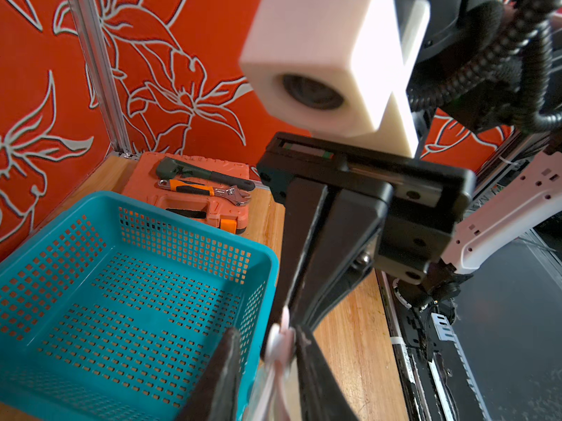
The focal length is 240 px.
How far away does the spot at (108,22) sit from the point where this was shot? About 47.3 cm
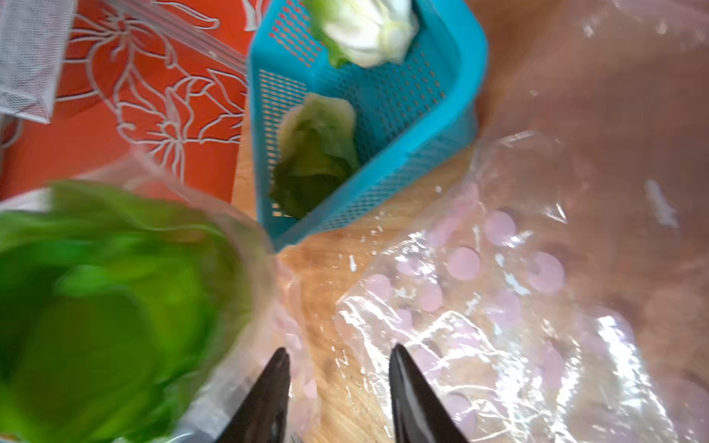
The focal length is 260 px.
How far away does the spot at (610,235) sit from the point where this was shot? About 17.1 cm
